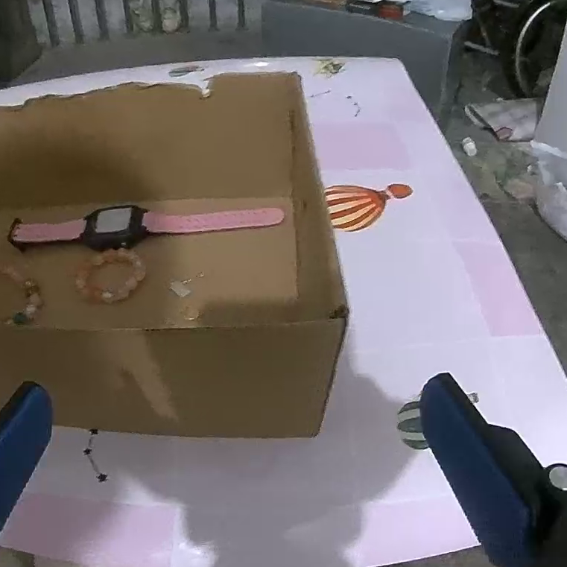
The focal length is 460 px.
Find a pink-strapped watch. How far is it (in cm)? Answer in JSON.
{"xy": [115, 227], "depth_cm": 35.6}
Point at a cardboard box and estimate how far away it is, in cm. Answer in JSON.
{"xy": [235, 358], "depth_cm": 18.0}
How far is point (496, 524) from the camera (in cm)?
6.2
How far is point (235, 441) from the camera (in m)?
0.250
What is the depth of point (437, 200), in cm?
38.4
